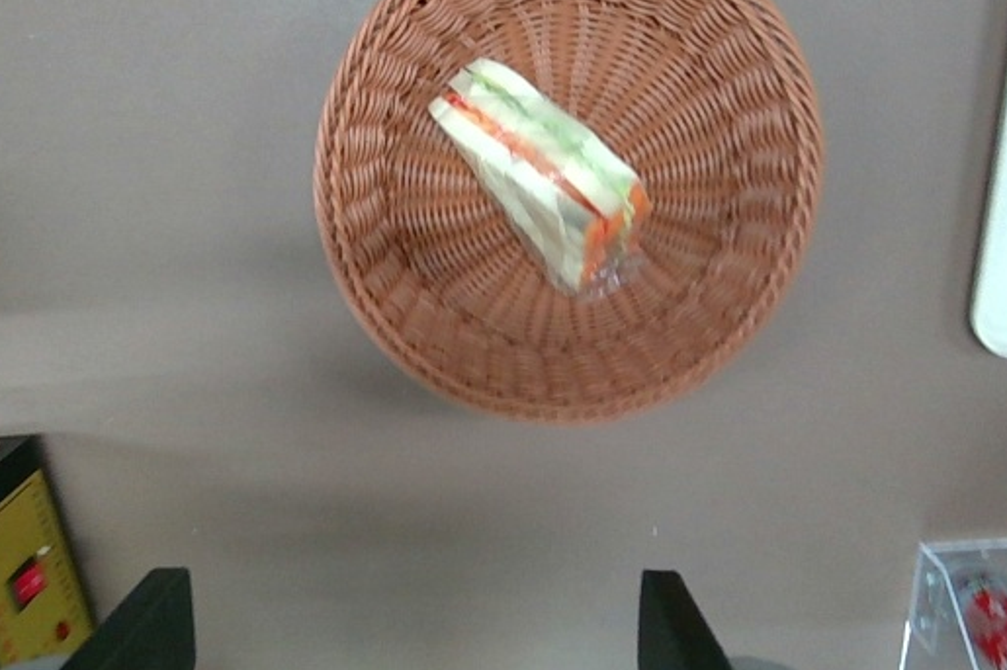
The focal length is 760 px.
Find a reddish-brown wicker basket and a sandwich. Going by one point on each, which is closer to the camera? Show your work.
Reddish-brown wicker basket: at (378, 270), depth ≈ 47.0 cm
Sandwich: at (542, 176), depth ≈ 38.4 cm
Compare the depths: 38.4 < 47.0
Closer: sandwich
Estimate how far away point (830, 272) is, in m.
0.508
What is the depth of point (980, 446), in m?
0.550
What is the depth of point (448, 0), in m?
0.420
